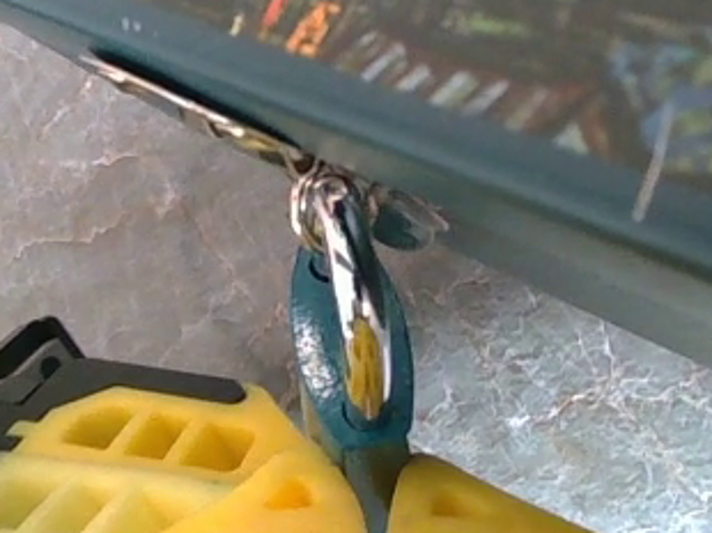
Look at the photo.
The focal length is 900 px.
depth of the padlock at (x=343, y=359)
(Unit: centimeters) 9.1 centimeters.
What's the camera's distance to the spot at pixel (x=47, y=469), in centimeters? 14.5 centimeters.
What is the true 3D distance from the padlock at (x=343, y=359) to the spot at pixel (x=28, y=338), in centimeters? 13.4 centimeters.
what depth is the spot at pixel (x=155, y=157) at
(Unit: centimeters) 26.5 centimeters.
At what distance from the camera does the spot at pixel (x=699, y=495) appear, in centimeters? 16.5 centimeters.
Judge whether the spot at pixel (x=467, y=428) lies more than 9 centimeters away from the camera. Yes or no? Yes.
